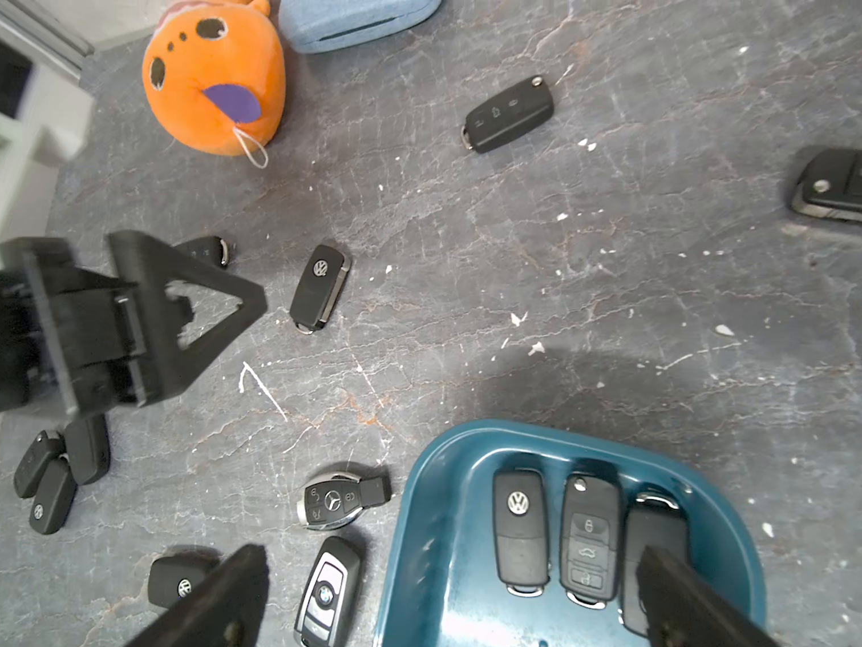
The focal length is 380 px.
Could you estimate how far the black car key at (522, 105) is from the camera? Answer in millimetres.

Roughly 276 mm.

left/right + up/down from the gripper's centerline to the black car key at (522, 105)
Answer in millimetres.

Right: 43 mm, then up: 107 mm.

